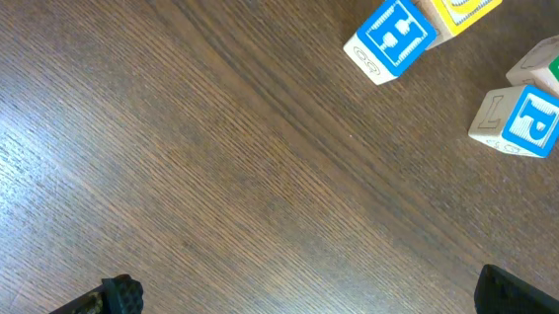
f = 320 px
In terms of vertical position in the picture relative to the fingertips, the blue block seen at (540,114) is further up.
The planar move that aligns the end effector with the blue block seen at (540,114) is 12.7cm to the right and 2.9cm up.
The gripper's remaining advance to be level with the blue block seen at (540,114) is 9.4cm.
